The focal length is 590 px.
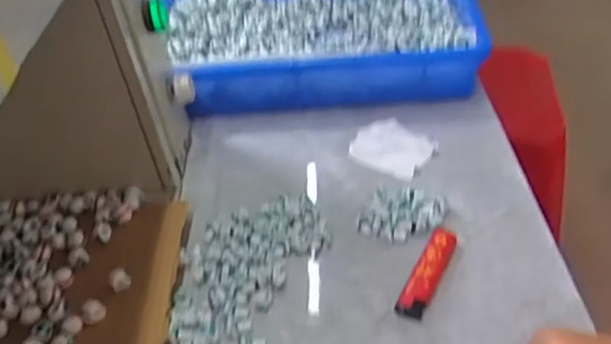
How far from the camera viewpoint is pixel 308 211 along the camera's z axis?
1.567 feet

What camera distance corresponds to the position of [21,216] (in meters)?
0.493

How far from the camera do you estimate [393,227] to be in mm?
452

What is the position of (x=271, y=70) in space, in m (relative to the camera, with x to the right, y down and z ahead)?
(-0.032, -0.097, 0.561)

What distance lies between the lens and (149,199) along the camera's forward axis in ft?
1.675

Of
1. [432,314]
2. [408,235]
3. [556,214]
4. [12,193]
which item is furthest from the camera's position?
[556,214]

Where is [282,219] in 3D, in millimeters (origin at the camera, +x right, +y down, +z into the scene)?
(-19, 38, 471)

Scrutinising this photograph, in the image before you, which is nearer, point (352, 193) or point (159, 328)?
point (159, 328)

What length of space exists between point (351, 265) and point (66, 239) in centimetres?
22.7

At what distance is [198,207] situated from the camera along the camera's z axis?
1.612 feet

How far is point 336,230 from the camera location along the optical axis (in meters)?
0.458

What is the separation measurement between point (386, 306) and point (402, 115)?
8.92 inches

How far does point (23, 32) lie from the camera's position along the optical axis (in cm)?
46.0

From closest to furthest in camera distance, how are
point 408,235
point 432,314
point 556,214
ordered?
point 432,314 < point 408,235 < point 556,214

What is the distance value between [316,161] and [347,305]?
6.38 inches

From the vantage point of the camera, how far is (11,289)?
0.426 m

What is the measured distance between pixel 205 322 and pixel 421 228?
17.6 cm

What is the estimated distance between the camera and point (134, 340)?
39.1cm

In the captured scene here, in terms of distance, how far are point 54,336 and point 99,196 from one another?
0.141 m

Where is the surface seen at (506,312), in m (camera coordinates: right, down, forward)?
(0.134, 0.094, 0.392)

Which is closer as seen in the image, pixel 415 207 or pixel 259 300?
pixel 259 300

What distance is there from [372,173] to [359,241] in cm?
8.5

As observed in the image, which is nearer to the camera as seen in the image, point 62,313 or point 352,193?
point 62,313
